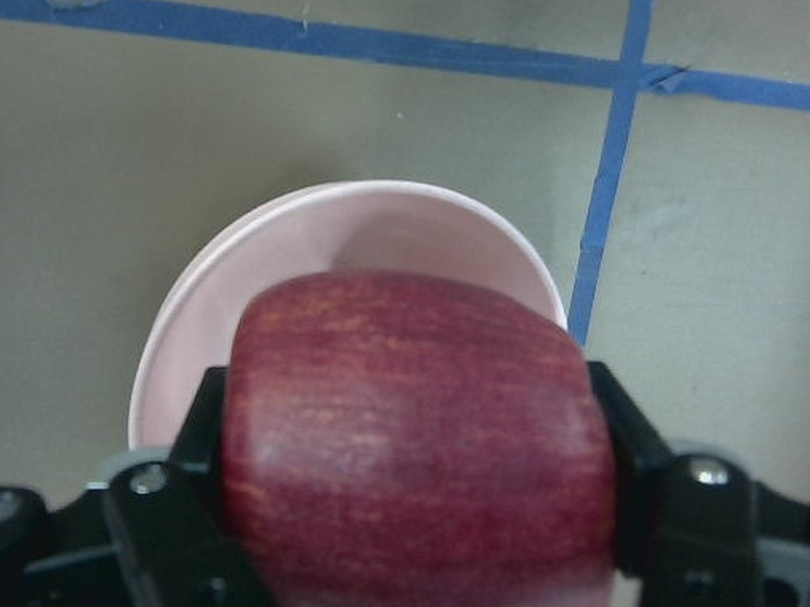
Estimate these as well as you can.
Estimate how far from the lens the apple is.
Around 11.6 centimetres.

